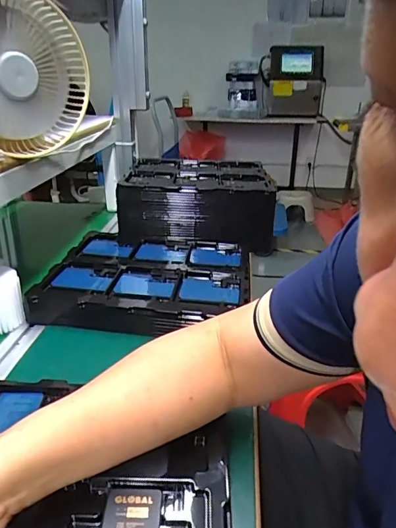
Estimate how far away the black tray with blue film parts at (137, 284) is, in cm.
71.0
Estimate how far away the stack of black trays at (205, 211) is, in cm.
93.6
